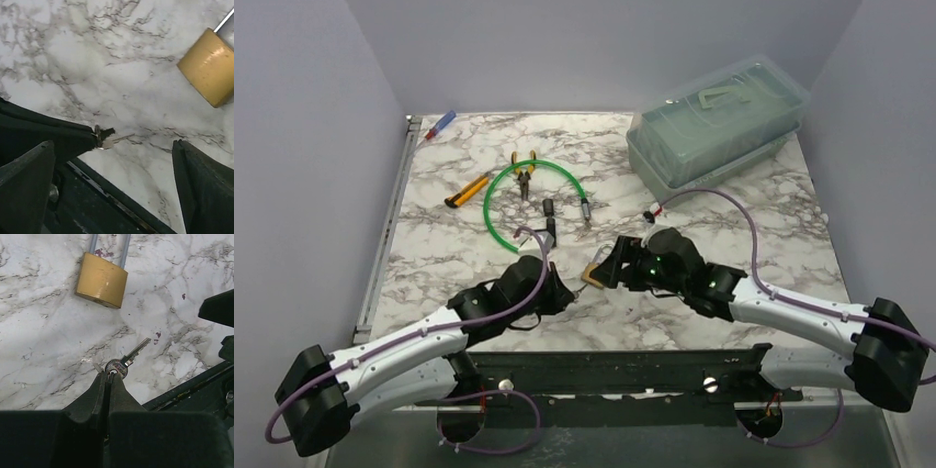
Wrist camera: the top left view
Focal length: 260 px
**How far is the padlock at pixel [215, 69] from the end effector fingertips?**
Around 12.4 centimeters

